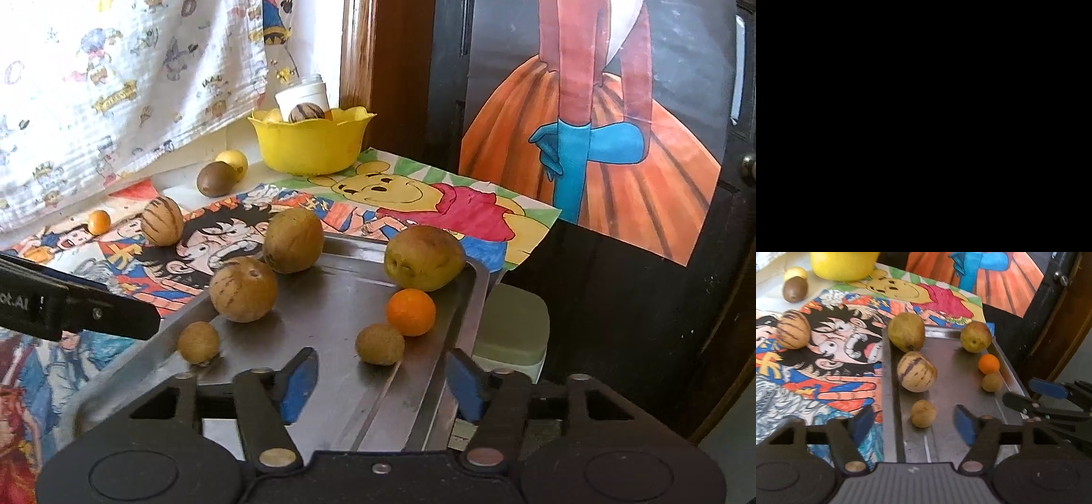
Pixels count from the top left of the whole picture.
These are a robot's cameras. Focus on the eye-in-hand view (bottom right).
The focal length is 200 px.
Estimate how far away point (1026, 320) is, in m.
0.864
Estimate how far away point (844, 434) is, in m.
0.080
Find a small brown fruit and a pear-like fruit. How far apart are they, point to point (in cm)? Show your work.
Small brown fruit: at (923, 413), depth ≈ 19.8 cm
Pear-like fruit: at (975, 337), depth ≈ 29.8 cm
Difference across the image ≈ 12.5 cm
Depth difference = 29.8 - 19.8 = 10.0 cm
Distance = √(difference across the image² + depth difference²) = √(12.5² + 10.0²) = 16.0 cm
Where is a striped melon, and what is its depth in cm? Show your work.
Location: (917, 371)
Opposite edges: (900, 359), (930, 387)
Size in pixels = √((930 - 900)² + (387 - 359)²) = 41 px
Physical size ≈ 4.7 cm
Distance = focal length · physical size / size in pixels = 200 · 4.7 / 41 = 22.9 cm
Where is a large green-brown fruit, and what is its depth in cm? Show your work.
Location: (907, 332)
Opposite edges: (887, 334), (925, 330)
Size in pixels = √((925 - 887)² + (334 - 330)²) = 38 px
Physical size ≈ 5.4 cm
Distance = focal length · physical size / size in pixels = 200 · 5.4 / 38 = 28.4 cm
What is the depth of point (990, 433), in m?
0.081
